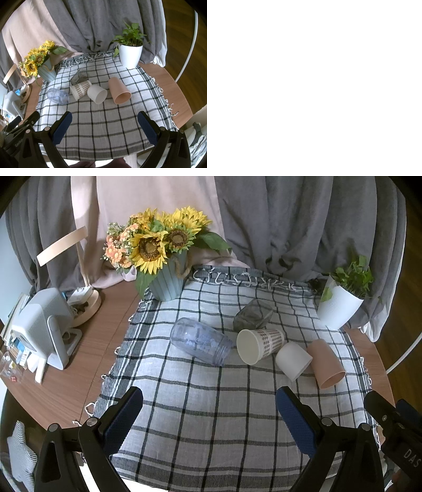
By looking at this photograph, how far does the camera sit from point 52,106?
35.4 centimetres

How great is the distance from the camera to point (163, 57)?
406 millimetres

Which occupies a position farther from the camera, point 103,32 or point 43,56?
point 103,32

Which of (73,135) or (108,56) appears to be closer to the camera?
(73,135)

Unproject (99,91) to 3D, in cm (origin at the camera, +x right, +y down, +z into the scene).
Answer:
(-2.0, 1.0, 30.1)

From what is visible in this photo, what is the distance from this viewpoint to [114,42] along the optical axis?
0.523 m

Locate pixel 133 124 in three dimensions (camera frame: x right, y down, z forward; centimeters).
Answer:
(11.0, 13.6, 27.0)

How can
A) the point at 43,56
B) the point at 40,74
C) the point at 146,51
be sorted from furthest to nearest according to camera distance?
the point at 146,51
the point at 40,74
the point at 43,56

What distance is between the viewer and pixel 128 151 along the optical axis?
209 mm

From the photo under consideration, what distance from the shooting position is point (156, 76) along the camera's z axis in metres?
0.406

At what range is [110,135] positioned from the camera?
0.843 feet

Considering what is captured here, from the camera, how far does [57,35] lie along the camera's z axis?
394 mm

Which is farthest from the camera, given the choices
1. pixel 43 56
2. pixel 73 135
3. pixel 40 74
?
pixel 40 74

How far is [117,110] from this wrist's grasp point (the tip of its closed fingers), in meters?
0.199

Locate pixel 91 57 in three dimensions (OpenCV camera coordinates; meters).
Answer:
(-0.090, -0.221, 0.529)

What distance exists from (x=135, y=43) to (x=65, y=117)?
1.493 ft

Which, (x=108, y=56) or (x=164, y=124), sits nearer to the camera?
(x=164, y=124)

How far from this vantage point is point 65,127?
3.29 inches

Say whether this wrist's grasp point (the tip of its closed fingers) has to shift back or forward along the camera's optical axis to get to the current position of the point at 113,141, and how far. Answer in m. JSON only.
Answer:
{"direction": "forward", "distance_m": 0.113}

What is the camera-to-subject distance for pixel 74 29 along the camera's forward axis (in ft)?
1.150

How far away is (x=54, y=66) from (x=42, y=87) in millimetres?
190

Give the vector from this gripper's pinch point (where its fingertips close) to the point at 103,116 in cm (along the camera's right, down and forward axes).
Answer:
(-0.5, 7.4, 17.6)

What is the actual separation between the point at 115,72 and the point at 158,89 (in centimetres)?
26.1

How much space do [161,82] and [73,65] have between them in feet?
1.988

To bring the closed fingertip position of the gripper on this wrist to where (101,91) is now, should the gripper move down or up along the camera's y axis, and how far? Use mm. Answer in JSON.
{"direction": "up", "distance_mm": 28}

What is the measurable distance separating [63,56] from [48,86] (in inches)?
9.92

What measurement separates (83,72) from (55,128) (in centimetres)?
44.2
